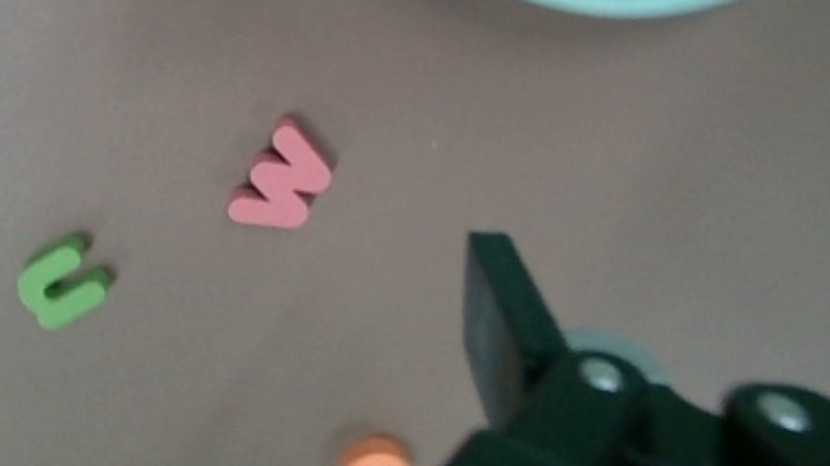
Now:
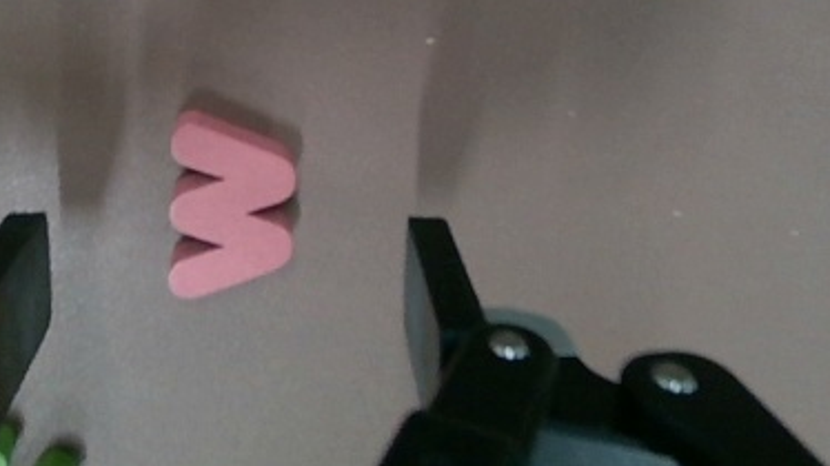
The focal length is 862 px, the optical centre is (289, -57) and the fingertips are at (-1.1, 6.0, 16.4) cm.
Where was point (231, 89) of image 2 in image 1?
[319, 120]
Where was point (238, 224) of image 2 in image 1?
[284, 193]
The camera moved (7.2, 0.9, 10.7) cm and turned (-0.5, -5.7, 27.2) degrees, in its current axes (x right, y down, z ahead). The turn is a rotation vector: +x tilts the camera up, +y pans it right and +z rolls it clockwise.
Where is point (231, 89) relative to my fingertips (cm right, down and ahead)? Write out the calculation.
Match in image 1: (319, 120)
Lens distortion: small
Without the rotation = (319, 120) rotated by (0.5, 5.7, -27.2) degrees = (479, 61)
Parallax in x = 479 - 231 = 248 px
Pixels from centre = 479 - 289 = 190 px
Depth = (focal length * move right - pixels from centre * move ahead) / parallax = (862 * 7.2 - 190 * 10.7) / 248 = (6206.4 - 2033) / 248 = 4173.4 / 248 = 16.8 cm
Right of the camera = (x - centre x) * depth / focal length = (231 - 289) * 16.8 / 862 = -1.1 cm
Down from the camera = (y - centre y) * depth / focal length = (89 - (-57)) * 16.8 / 862 = 2.8 cm
From the fingertips = (right, down, depth) - fingertips = (-1.1, 2.8, 16.8) - (-1.1, 6.0, 16.4) = (0.0, -3.2, 0.4) cm
Would closing now pinch that exact spot? no
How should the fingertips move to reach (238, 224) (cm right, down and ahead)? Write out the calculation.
Match in image 1: (284, 193)
Lens distortion: small
Without the rotation = (284, 193) rotated by (0.5, 5.7, -27.2) degrees = (481, 142)
Parallax in x = 481 - 238 = 243 px
Pixels from centre = 481 - 289 = 192 px
Depth = (focal length * move right - pixels from centre * move ahead) / parallax = (862 * 7.2 - 192 * 10.7) / 243 = (6206.4 - 2054.4) / 243 = 4152 / 243 = 17.1 cm
Right of the camera = (x - centre x) * depth / focal length = (238 - 289) * 17.1 / 862 = -1.0 cm
Down from the camera = (y - centre y) * depth / focal length = (224 - (-57)) * 17.1 / 862 = 5.6 cm
From the fingertips = (right, down, depth) - fingertips = (-1.0, 5.6, 17.1) - (-1.1, 6.0, 16.4) = (0.1, -0.4, 0.7) cm
Would closing now pinch that exact spot? maybe
